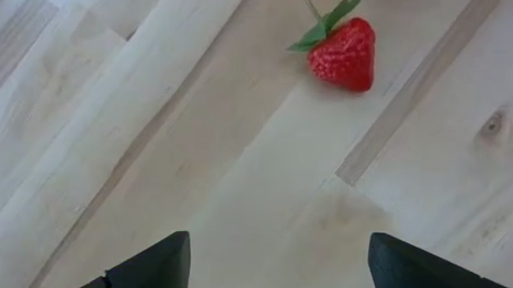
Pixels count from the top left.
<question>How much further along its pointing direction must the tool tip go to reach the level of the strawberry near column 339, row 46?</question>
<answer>Projected onto the approach axis, the distance from the fingertips to the strawberry near column 339, row 46 comes to 0.074 m.</answer>
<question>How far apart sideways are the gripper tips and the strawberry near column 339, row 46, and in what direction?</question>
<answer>The sideways correction needed to align the end effector with the strawberry near column 339, row 46 is 0.030 m to the right.</answer>
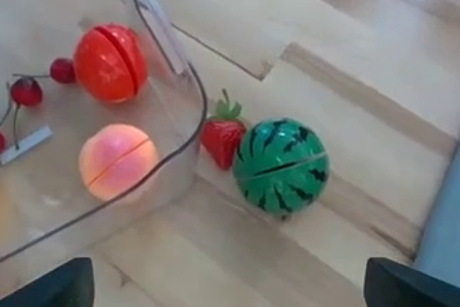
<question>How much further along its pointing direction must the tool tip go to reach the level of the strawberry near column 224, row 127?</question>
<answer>Projected onto the approach axis, the distance from the fingertips to the strawberry near column 224, row 127 comes to 0.212 m.</answer>
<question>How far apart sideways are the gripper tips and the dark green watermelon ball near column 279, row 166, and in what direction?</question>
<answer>The sideways correction needed to align the end effector with the dark green watermelon ball near column 279, row 166 is 0.037 m to the right.</answer>
